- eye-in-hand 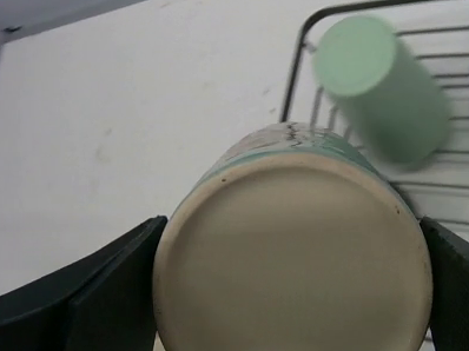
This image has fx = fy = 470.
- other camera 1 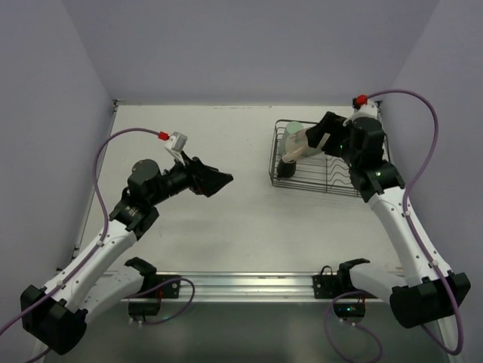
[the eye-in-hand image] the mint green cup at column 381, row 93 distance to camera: 30.7cm.
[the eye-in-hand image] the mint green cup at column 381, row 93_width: 6.6cm.
